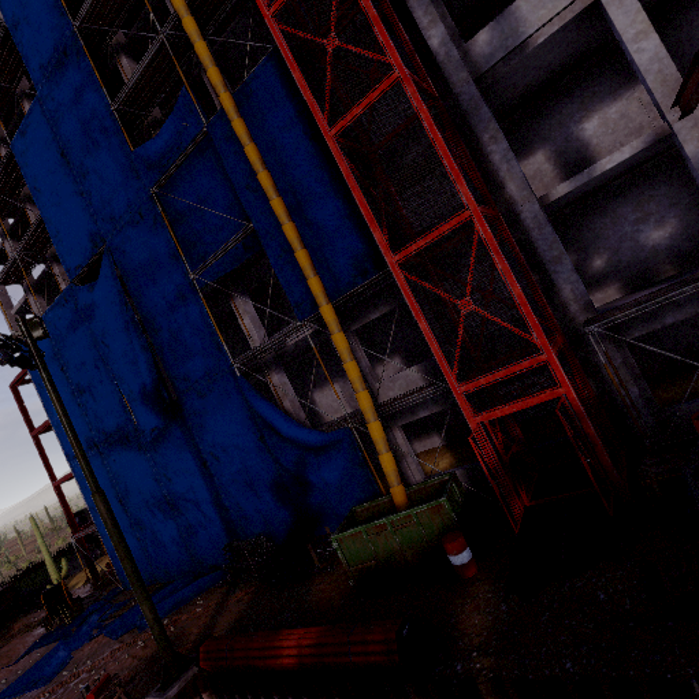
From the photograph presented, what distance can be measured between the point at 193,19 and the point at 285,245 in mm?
8255

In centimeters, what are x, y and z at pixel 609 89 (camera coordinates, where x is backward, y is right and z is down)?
(-1437, 869, -871)

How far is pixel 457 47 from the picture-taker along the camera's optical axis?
12819mm

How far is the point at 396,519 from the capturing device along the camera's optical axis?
39.2 ft

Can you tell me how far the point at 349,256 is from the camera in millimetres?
13957

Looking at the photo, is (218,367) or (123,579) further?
(123,579)

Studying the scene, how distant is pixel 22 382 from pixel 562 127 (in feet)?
126

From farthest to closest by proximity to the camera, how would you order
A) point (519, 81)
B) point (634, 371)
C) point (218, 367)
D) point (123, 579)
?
1. point (123, 579)
2. point (218, 367)
3. point (519, 81)
4. point (634, 371)

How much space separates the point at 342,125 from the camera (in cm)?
1197

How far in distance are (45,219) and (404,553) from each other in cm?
2338

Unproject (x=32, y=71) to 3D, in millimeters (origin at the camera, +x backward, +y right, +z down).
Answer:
(-20471, -14970, -13091)

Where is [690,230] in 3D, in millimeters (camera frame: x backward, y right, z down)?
(-14096, 11112, -3891)

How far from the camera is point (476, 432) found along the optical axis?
11835 millimetres

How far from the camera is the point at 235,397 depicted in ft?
58.9

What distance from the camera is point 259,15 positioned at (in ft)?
54.6

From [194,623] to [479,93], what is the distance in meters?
20.1

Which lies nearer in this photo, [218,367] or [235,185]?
[235,185]

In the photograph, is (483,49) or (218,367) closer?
(483,49)

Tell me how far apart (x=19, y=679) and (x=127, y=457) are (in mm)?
9774

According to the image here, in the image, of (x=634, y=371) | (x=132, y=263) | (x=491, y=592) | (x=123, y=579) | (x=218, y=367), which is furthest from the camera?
(x=123, y=579)

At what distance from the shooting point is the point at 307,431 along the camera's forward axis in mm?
15818

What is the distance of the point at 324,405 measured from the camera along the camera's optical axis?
23232 mm

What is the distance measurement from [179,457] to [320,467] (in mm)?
8291
